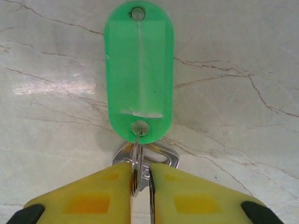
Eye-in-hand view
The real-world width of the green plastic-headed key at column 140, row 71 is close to 2 cm.
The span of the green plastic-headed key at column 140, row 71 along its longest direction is 5 cm.
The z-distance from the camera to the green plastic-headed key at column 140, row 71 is 8 cm.
